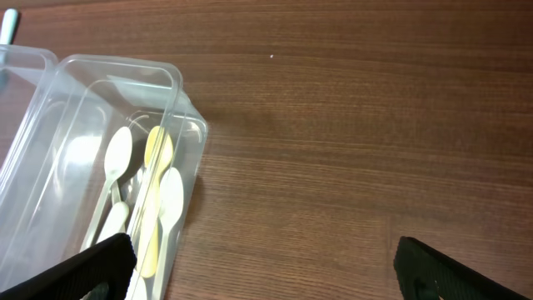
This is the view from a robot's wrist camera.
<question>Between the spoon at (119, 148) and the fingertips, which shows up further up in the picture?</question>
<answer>The spoon at (119, 148).</answer>
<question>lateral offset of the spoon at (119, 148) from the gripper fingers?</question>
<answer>Left 0.164 metres.</answer>
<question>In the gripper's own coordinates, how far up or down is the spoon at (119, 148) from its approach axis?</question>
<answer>Down 0.054 metres.</answer>
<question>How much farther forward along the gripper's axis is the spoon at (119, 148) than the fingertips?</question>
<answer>About 0.202 metres.</answer>
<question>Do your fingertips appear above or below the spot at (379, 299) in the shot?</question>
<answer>Above.</answer>
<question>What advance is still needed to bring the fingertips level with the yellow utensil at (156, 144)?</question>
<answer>About 0.135 metres.</answer>
